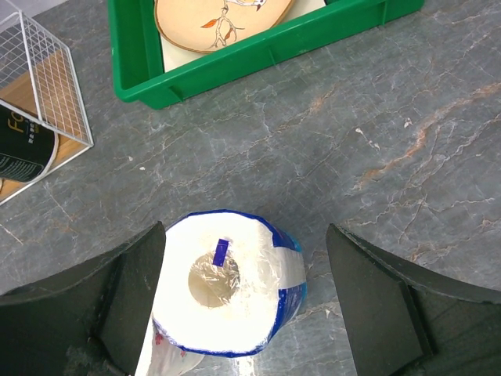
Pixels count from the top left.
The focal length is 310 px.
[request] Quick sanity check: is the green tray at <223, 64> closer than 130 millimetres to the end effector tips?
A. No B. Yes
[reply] A
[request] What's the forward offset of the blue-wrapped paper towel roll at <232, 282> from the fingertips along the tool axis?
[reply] 8 millimetres
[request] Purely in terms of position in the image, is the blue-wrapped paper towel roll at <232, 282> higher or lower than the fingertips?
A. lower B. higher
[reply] A
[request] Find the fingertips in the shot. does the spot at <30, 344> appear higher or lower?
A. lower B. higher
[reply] A
